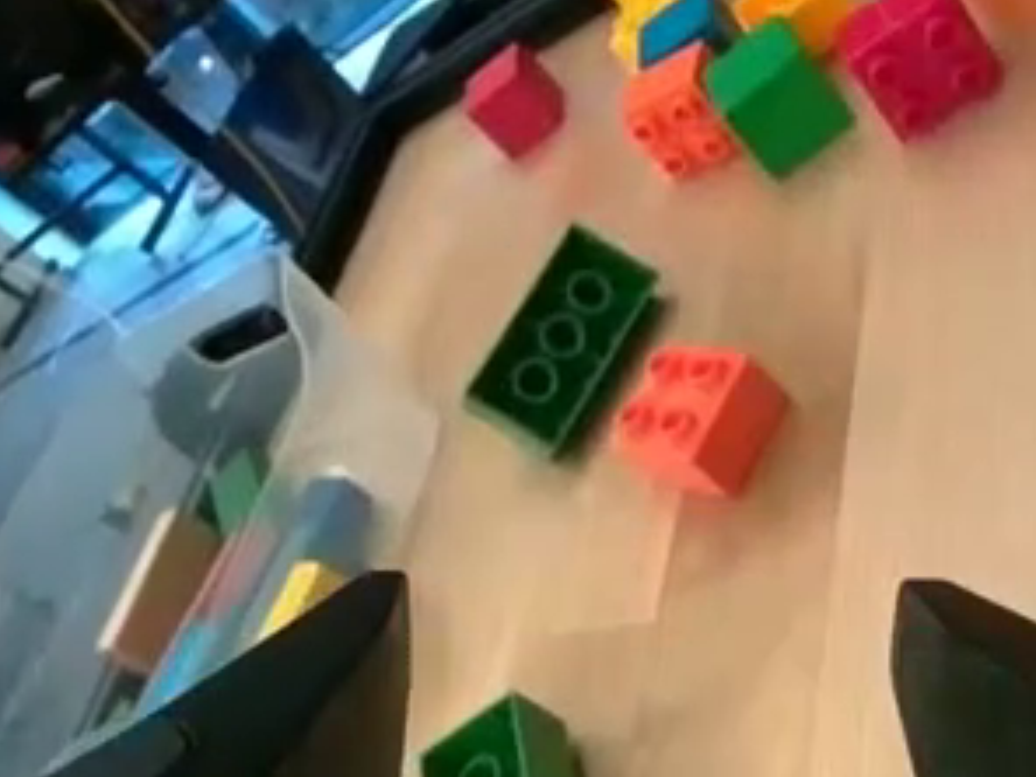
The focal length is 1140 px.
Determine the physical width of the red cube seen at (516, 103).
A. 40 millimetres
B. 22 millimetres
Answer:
A
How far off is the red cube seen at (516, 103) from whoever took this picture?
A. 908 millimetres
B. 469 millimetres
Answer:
B
